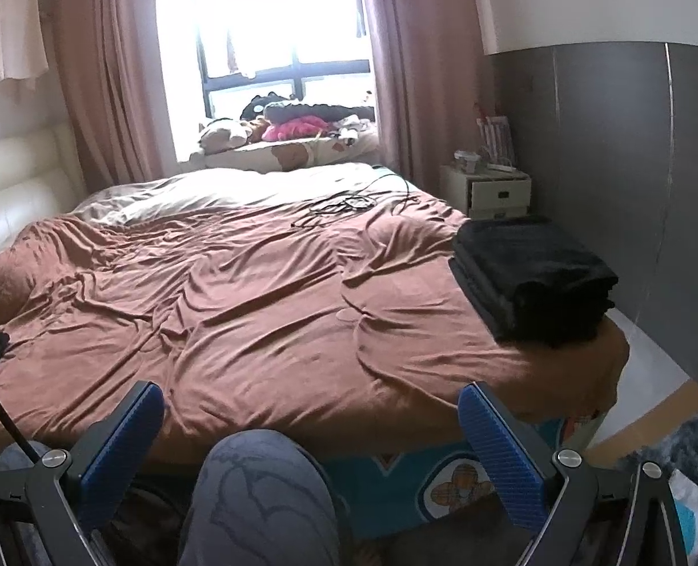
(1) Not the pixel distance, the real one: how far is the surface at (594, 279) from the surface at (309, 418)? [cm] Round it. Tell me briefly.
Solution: Close to 51 cm.
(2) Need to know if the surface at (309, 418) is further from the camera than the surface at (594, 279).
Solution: No
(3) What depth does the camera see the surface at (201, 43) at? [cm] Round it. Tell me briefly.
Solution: It's about 175 cm away.
